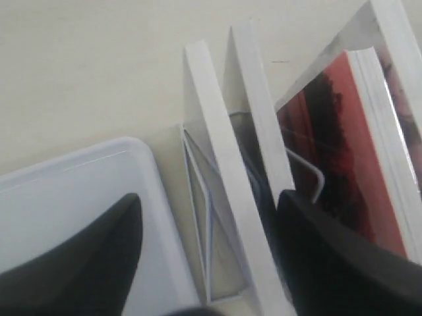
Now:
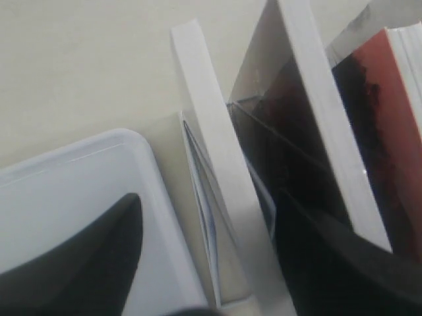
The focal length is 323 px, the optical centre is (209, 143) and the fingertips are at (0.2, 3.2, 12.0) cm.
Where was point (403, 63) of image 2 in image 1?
[359, 77]
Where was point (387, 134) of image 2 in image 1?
[347, 133]
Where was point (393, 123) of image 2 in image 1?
[352, 123]
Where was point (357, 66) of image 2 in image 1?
[326, 80]
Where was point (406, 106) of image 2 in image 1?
[360, 109]
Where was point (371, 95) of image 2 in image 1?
[337, 102]
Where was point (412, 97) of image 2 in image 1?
[365, 102]
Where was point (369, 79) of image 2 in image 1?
[335, 90]
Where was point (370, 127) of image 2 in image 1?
[336, 128]
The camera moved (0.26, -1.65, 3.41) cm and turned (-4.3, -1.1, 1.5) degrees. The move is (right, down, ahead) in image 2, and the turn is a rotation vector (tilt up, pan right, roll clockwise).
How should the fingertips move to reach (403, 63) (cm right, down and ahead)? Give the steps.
Same point in image 1: (359, 77)
Lens distortion: small
With the camera's turn undone = (359, 77) rotated by (4.3, 1.1, -1.5) degrees = (367, 46)
Shift in x = 367 - 403 = -36 px
Pixels from centre = 367 - 209 = 158 px
Depth = (focal length * move right - pixels from centre * move ahead) / shift = (323 * 0.26 - 158 * 3.41) / (-36) = (83.98 - 538.78) / (-36) = -454.8 / (-36) = 12.6 cm
Right of the camera = (x - centre x) * depth / focal length = (403 - 209) * 12.6 / 323 = 7.6 cm
Down from the camera = (y - centre y) * depth / focal length = (63 - 143) * 12.6 / 323 = -3.1 cm
From the fingertips = (right, down, depth) - fingertips = (7.6, -3.1, 12.6) - (0.2, 3.2, 12.0) = (7.4, -6.3, 0.6) cm
Is that point where the fingertips would close? no
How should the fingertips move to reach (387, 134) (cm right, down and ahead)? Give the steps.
Same point in image 1: (347, 133)
Lens distortion: small
With the camera's turn undone = (347, 133) rotated by (4.3, 1.1, -1.5) degrees = (355, 105)
Shift in x = 355 - 387 = -32 px
Pixels from centre = 355 - 209 = 146 px
Depth = (focal length * move right - pixels from centre * move ahead) / shift = (323 * 0.26 - 146 * 3.41) / (-32) = (83.98 - 497.86) / (-32) = -413.88 / (-32) = 12.9 cm
Right of the camera = (x - centre x) * depth / focal length = (387 - 209) * 12.9 / 323 = 7.1 cm
Down from the camera = (y - centre y) * depth / focal length = (134 - 143) * 12.9 / 323 = -0.4 cm
From the fingertips = (right, down, depth) - fingertips = (7.1, -0.4, 12.9) - (0.2, 3.2, 12.0) = (6.9, -3.6, 0.9) cm
Is that point where the fingertips would close? no
